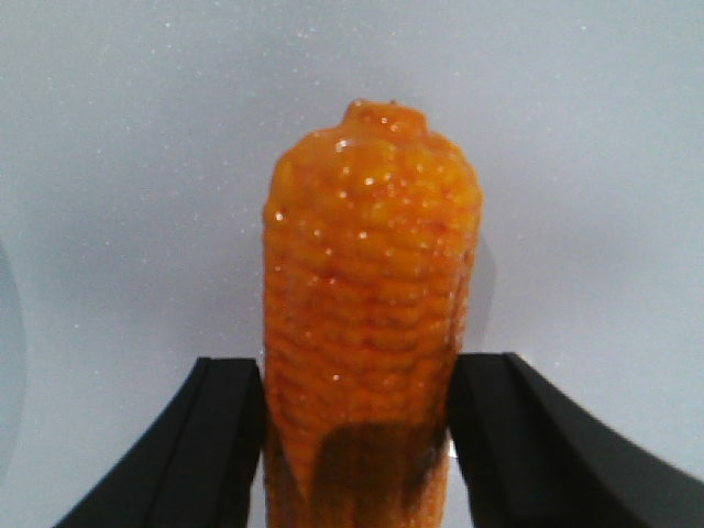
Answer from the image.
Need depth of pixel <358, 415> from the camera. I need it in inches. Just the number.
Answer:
3.9
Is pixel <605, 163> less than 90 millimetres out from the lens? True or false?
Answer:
false
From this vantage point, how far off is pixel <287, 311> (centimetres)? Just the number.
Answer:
10.0
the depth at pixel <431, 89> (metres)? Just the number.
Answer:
0.136
